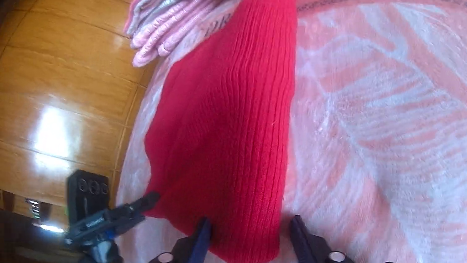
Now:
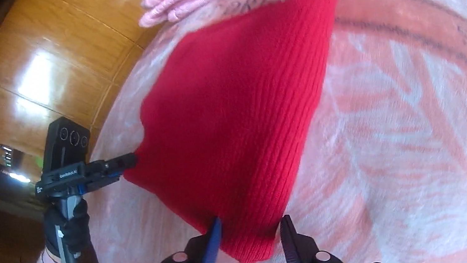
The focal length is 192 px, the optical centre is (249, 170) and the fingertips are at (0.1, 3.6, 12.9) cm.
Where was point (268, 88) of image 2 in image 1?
[232, 84]
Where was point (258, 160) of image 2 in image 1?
[235, 155]
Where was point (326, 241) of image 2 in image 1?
[340, 237]
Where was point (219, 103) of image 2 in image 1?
[202, 118]
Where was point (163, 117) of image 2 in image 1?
[163, 145]
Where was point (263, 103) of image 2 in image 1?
[231, 100]
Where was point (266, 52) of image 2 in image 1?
[227, 53]
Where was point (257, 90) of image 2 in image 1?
[223, 90]
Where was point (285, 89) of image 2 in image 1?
[246, 80]
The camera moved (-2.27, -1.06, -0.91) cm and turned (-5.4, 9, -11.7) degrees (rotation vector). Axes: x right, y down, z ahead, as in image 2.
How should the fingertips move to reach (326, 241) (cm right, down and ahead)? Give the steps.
Match in image 1: (340, 237)
Lens distortion: large, but it has little effect on this depth
Corrected for the turn = (340, 237) rotated by (5.4, -9, 11.7) degrees = (291, 227)
Parallax in x = 291 - 326 = -35 px
Pixels from centre = 291 - 249 = 42 px
Depth = (focal length * move right - pixels from centre * move ahead) / parallax = (192 * (-2.27) - 42 * (-0.91)) / (-35) = (-435.84 - (-38.22)) / (-35) = -397.62 / (-35) = 11.4 cm
Right of the camera: about 5.1 cm
Down from the camera: about 4.7 cm
From the fingertips = (right, down, depth) - fingertips = (5.1, 4.7, 11.4) - (0.1, 3.6, 12.9) = (5.0, 1.1, -1.5) cm
Would closing now pinch that exact spot? maybe
